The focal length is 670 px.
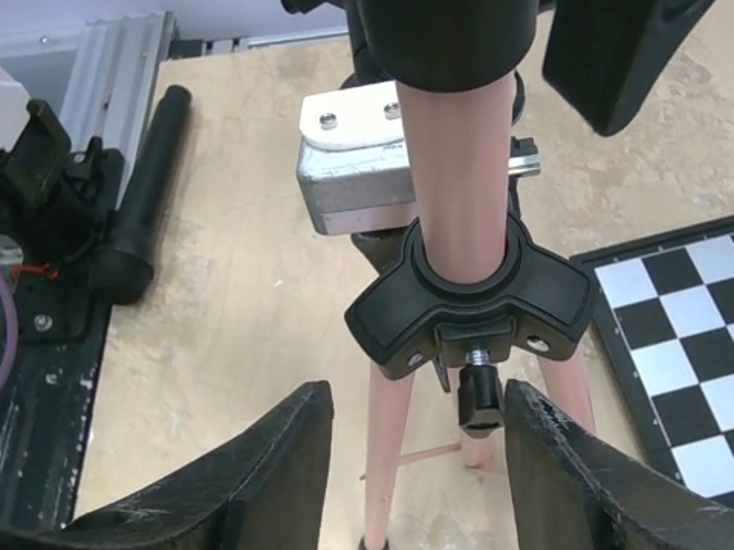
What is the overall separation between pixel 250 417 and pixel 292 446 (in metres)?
0.412

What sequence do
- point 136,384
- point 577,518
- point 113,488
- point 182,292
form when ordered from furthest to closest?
point 182,292, point 136,384, point 113,488, point 577,518

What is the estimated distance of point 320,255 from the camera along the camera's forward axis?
56.5 cm

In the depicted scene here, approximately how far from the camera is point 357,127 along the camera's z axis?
203mm

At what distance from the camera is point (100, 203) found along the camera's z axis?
2.024 ft

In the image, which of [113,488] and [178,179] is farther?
[178,179]

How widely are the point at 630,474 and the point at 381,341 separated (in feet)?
0.264

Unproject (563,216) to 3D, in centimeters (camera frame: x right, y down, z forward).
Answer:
(16.4, -4.9, 54.5)

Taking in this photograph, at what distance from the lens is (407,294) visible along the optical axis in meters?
0.160

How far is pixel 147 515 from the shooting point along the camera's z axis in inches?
2.98

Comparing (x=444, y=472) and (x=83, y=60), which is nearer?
(x=444, y=472)

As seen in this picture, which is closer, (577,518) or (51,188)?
(577,518)

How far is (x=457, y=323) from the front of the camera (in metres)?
0.158

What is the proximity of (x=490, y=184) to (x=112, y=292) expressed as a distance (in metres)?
0.486

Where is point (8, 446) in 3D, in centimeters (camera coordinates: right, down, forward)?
(-27.0, 13.1, 51.5)

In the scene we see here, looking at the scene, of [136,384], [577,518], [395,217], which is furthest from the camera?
[136,384]

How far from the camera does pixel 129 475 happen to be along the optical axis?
492mm

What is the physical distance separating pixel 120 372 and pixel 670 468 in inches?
16.35

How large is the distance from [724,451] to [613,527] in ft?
1.330

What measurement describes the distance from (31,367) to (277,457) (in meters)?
0.522

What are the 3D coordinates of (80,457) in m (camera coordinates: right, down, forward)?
(-0.213, 0.137, 0.505)

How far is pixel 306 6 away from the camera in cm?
27.9

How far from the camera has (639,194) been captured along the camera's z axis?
0.543 metres
